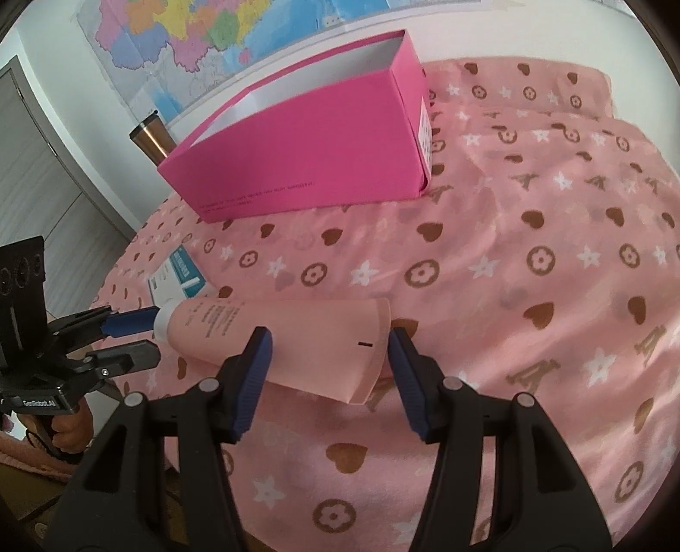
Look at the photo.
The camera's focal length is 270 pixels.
The distance between the lens and the surface at (341, 106) is 14.6 cm.
Taking depth into account, the surface at (341, 106) and the surface at (308, 397) are 17.7 cm apart.
The surface at (308, 397) has a depth from the camera of 13.4 cm.
The surface at (243, 134) and the surface at (203, 186) are 10.7 cm apart.
The vector from the surface at (502, 253) to the surface at (125, 148) has a length of 117.1 cm.
Comparing the surface at (203, 186) and the surface at (115, 219), the smaller distance from the camera belongs to the surface at (203, 186).
